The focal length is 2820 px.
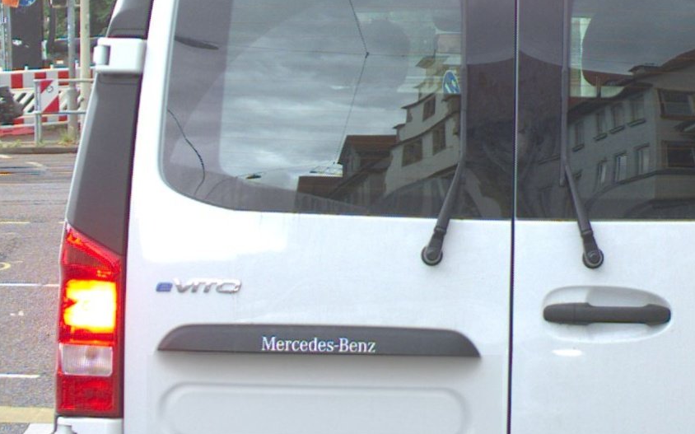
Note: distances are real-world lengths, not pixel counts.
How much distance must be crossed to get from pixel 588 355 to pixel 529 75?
0.55m

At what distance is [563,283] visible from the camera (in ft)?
17.8

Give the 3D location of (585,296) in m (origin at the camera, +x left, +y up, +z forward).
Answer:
(-0.46, -0.15, 5.43)

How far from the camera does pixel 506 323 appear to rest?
5436 millimetres

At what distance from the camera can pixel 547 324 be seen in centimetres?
542

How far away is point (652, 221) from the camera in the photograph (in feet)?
17.9

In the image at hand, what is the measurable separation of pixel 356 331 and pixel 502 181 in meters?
0.40

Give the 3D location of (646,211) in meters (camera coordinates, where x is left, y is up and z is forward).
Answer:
(-0.57, 0.01, 5.40)

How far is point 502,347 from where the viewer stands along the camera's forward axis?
17.9 ft

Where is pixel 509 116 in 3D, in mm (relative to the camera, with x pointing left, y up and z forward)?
(-315, 194, 5476)

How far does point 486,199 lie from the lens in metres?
5.45

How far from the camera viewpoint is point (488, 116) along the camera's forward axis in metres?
5.48

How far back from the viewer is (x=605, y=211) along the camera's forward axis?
5377 mm

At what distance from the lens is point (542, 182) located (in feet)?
17.9
